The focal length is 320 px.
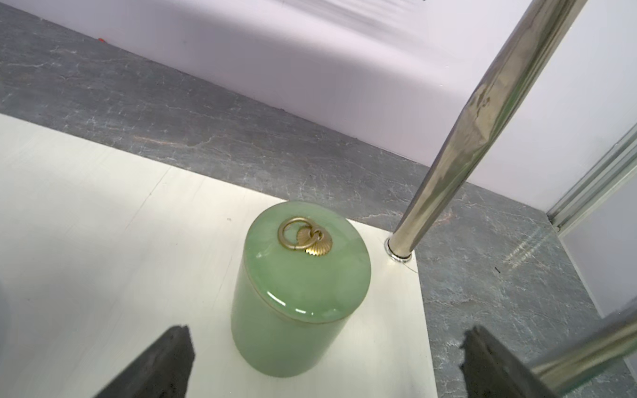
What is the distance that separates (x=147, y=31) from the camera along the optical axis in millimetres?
538

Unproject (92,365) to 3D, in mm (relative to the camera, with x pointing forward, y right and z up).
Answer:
(206, -138, -94)

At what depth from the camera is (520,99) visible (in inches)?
8.49

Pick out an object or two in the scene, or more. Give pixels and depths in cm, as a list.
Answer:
- olive green tea canister [303,288]: 17.9 cm

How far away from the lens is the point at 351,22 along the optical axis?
0.486 m

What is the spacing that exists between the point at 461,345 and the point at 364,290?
246 millimetres

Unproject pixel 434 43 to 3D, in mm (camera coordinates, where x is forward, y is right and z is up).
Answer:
(486, 188, 234)

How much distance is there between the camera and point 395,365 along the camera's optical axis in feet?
0.860

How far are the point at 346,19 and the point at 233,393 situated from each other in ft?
1.569

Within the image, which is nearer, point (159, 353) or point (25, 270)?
point (159, 353)

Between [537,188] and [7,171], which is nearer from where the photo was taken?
[7,171]

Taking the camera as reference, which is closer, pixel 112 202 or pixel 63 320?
pixel 63 320

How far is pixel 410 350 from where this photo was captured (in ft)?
0.901

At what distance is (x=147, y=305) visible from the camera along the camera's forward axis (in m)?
0.236

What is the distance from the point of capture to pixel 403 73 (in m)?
0.521

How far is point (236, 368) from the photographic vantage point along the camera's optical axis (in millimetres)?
228

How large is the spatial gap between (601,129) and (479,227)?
0.270 meters

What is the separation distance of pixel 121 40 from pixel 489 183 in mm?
744
